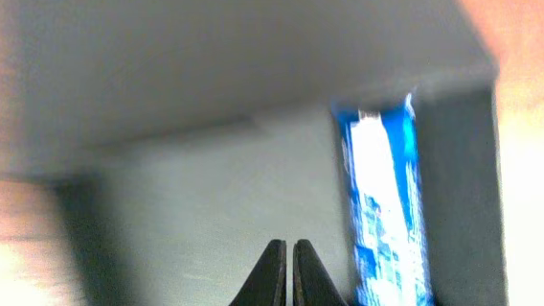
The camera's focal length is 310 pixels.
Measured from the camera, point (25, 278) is 168mm away.
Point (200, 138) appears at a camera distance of 186mm.
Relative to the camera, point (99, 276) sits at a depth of 178mm.
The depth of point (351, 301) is 226mm.
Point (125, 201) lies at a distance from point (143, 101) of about 57mm.
